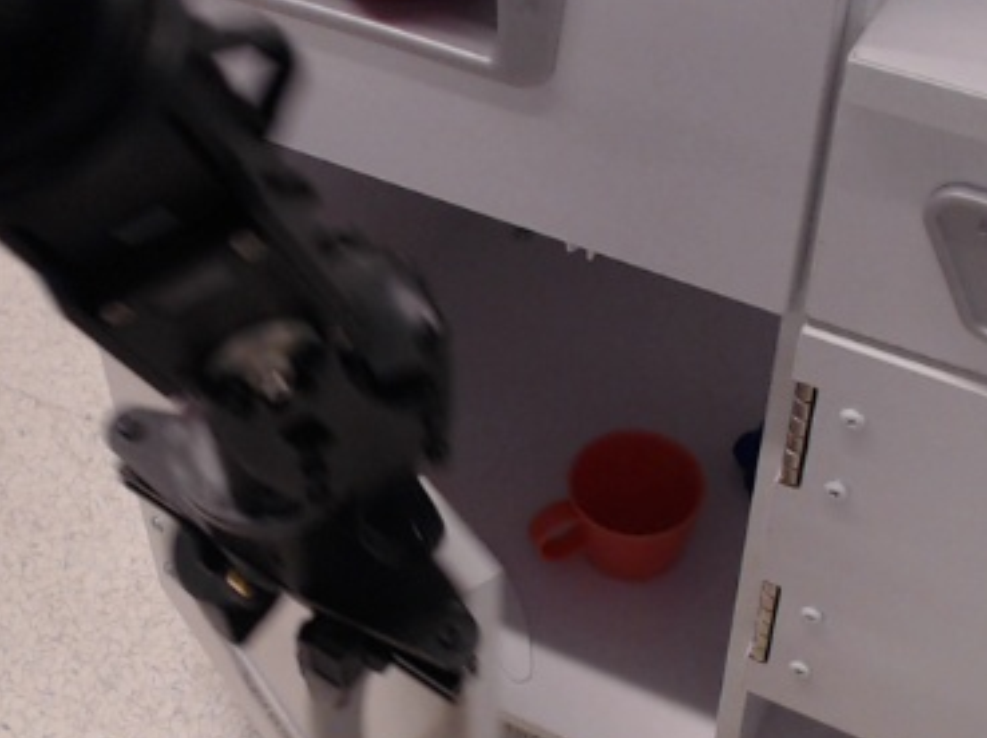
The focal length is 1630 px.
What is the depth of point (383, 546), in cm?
37.0
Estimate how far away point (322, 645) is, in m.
0.376
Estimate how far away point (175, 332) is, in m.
0.250
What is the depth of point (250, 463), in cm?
28.1
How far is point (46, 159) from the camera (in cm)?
19.5
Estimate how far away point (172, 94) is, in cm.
20.0
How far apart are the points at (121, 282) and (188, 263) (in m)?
0.011
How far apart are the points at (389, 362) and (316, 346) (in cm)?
3.6
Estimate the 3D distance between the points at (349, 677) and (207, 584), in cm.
4.2
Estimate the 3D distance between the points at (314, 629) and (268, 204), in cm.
17.1
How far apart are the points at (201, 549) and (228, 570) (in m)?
0.009
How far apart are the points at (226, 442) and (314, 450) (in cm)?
3.5
